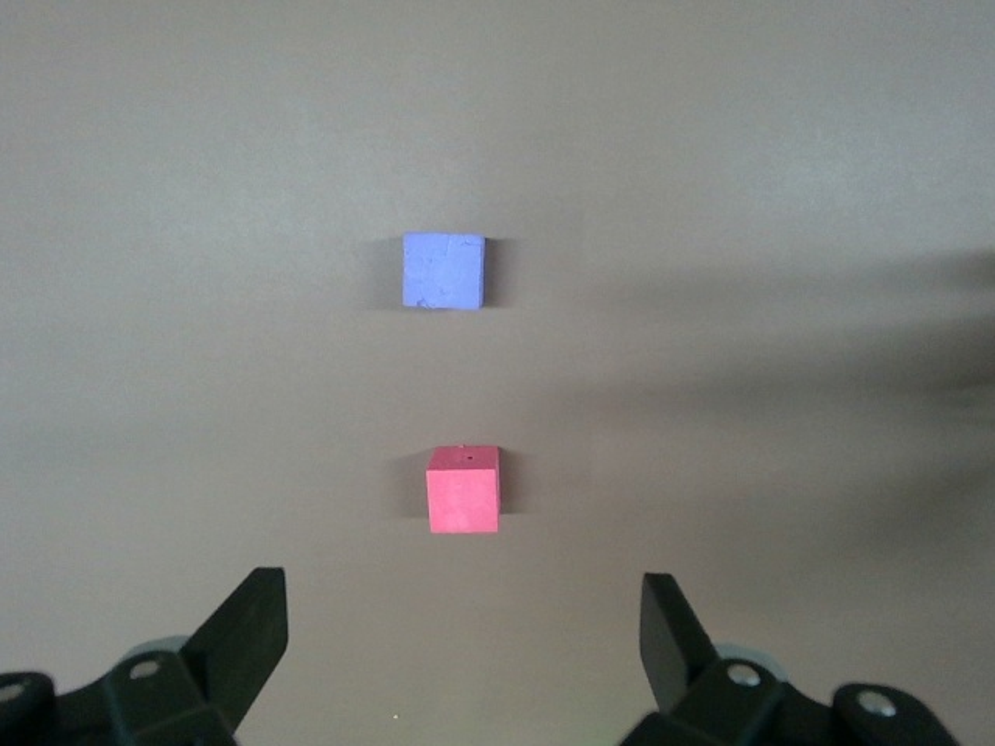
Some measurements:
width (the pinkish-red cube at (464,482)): 6.0 cm
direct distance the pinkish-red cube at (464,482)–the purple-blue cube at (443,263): 18.5 cm
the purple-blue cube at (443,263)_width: 6.2 cm
